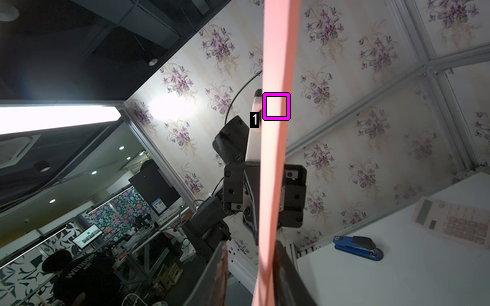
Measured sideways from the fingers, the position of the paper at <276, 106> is 0.9 centimeters right.
